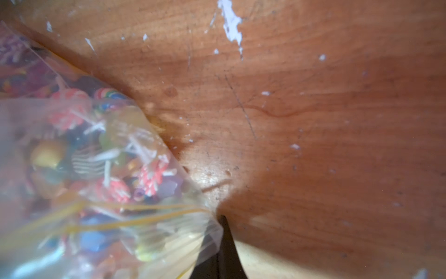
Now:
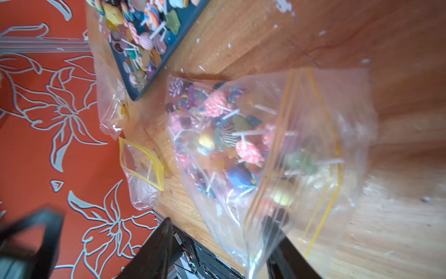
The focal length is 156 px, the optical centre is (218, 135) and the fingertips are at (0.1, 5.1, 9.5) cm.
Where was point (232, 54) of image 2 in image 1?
[146, 52]
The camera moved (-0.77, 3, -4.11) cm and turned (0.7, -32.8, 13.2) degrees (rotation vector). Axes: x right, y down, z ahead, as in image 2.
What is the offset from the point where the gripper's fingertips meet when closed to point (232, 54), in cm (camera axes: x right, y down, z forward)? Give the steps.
In image 1: (146, 52)
Lens distortion: small, but non-square pixels can throw off triangulation
Estimated depth ≈ 14.5 cm
Right of the camera ≈ 1.3 cm
Down from the camera ≈ -7.0 cm
Offset = (right, down, depth) − fingertips = (1.3, -7.0, 14.5) − (0.1, 5.1, 9.5) = (1.2, -12.1, 5.0) cm
Would the fingertips close on that exact spot? no
